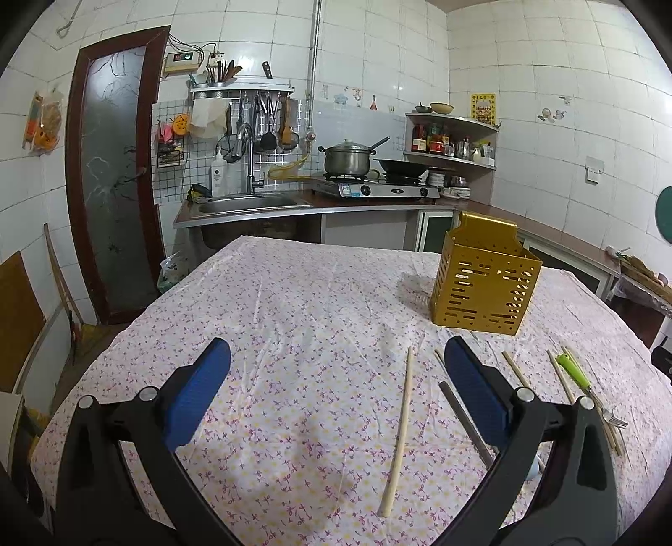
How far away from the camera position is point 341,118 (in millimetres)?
1505

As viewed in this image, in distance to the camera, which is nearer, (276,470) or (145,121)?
(276,470)

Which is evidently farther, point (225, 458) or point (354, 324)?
point (354, 324)

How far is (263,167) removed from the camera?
1.350 metres

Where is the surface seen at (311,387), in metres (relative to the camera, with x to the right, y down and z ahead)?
(-0.025, 0.125, 0.253)

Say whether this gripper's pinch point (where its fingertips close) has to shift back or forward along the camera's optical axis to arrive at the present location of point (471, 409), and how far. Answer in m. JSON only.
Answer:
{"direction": "back", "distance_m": 0.055}

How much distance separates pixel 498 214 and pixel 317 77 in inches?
56.79

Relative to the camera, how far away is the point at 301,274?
48.9 cm

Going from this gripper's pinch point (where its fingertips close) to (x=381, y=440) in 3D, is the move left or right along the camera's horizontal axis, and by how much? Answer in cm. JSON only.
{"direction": "right", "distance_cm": 4.1}

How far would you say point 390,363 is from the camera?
0.955 ft

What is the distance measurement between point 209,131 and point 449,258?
4.203ft

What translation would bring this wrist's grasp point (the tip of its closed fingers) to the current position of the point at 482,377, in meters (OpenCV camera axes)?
(0.052, 0.004, -0.055)

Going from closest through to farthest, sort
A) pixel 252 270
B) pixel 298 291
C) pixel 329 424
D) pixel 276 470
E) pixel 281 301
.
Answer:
pixel 276 470 < pixel 329 424 < pixel 281 301 < pixel 298 291 < pixel 252 270

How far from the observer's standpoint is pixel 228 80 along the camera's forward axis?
3.410ft

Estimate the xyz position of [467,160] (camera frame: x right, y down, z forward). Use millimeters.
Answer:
(956, -787, 1597)

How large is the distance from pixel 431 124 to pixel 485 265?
185.0 centimetres

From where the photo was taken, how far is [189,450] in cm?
16.0

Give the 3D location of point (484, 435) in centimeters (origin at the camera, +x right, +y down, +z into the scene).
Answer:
(5.0, 5.6, 6.3)

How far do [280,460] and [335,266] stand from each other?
0.398m

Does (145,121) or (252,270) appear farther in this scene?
(145,121)

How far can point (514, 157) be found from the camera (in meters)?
1.464

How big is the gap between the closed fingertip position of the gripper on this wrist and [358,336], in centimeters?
21.4

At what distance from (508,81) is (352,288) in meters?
2.135

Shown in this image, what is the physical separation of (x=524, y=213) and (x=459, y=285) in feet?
5.708

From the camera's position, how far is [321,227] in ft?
3.651

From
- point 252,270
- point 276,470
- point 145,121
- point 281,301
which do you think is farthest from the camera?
point 145,121

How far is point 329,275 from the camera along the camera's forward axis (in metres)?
0.488
